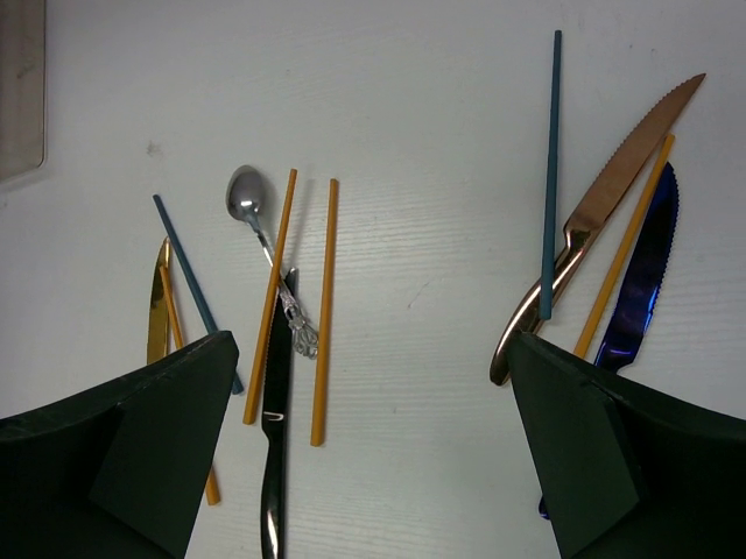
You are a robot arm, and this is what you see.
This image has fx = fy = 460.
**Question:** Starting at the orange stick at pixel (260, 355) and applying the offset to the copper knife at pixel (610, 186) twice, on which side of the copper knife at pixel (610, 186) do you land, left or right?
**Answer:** Right

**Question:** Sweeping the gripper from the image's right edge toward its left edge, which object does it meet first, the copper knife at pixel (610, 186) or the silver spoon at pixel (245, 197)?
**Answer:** The copper knife

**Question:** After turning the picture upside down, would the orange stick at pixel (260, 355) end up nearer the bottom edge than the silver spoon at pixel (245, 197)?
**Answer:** No

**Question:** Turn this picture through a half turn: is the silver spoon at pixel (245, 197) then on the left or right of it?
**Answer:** Right

